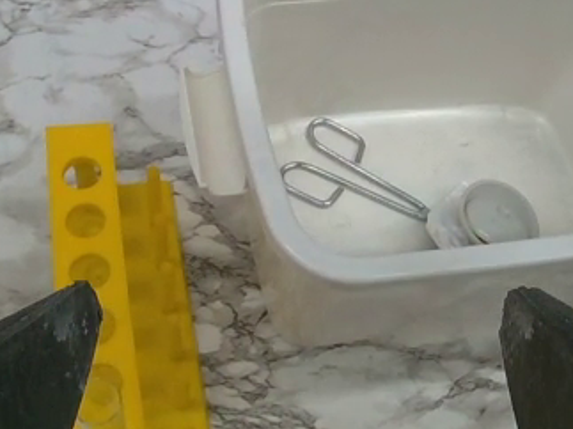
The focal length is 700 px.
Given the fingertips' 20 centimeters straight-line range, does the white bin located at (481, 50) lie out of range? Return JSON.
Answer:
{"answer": true}
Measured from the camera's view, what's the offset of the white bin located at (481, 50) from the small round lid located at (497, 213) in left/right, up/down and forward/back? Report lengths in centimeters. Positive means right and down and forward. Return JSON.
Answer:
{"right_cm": -0.8, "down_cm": -12.7, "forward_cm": 1.9}
